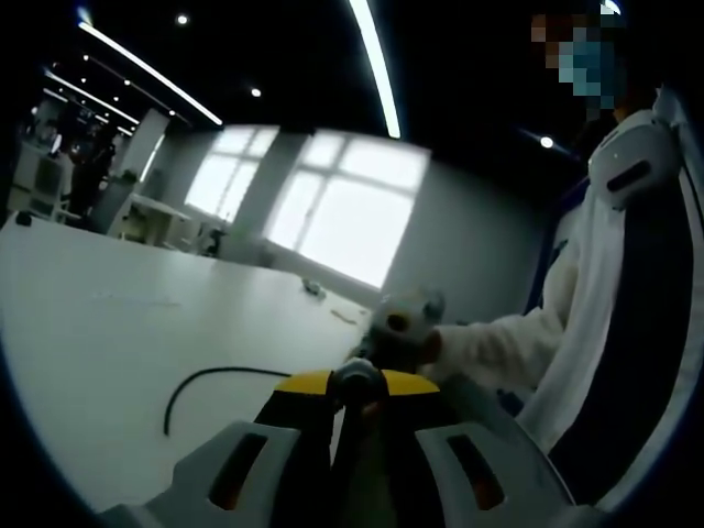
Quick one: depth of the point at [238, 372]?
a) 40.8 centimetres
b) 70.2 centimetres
a
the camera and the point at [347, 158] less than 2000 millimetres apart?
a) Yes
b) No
b
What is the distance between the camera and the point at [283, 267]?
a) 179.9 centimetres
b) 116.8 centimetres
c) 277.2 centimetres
c
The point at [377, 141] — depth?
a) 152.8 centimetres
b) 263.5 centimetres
b
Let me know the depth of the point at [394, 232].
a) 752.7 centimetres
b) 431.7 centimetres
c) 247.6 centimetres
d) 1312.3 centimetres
c
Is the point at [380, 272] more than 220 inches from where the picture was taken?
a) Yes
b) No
b
